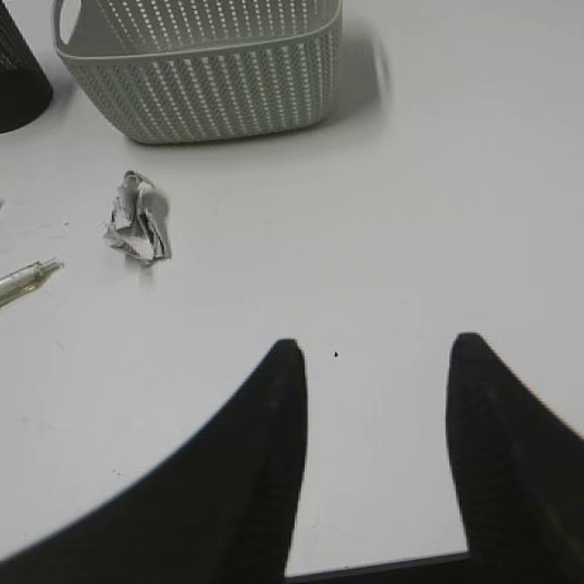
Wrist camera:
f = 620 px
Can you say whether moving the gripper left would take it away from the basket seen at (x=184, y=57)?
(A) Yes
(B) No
(B)
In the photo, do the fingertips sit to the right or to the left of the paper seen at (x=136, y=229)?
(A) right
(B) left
(A)
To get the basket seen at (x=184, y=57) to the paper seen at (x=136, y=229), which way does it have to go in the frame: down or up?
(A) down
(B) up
(A)
